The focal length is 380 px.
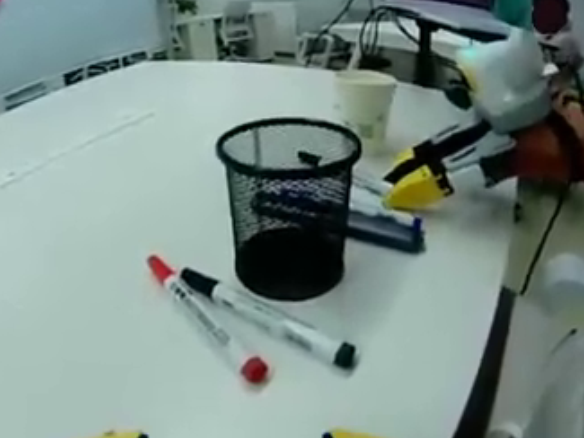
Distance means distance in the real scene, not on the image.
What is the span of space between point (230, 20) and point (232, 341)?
479.7 cm

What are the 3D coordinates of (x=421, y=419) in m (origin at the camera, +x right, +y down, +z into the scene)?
(0.074, 0.106, 0.177)

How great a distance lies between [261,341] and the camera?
0.223 metres

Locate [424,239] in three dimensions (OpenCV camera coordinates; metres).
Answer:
(0.115, 0.016, 0.312)

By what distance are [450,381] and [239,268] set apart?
16.0 centimetres

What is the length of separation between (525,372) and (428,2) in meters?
0.835

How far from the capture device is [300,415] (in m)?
0.181

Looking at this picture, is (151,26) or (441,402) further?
(151,26)

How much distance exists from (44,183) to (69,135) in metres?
0.196

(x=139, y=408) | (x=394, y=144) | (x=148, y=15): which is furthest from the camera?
(x=148, y=15)

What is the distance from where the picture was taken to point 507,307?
36.1 cm

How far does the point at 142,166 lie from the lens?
17.39 inches

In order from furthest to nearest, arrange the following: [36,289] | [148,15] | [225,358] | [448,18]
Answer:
[148,15]
[448,18]
[36,289]
[225,358]

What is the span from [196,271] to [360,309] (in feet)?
0.382

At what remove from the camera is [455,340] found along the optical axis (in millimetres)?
222

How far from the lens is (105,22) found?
3.933 ft

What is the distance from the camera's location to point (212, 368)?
8.06 inches

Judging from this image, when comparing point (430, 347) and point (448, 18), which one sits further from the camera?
point (448, 18)

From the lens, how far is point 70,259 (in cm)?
28.9

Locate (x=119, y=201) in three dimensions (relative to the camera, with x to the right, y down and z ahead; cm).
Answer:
(-18.1, -2.0, 36.9)

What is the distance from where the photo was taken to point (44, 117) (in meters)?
0.709

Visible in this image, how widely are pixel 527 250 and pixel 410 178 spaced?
1.587m

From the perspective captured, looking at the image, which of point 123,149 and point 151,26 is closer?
point 123,149
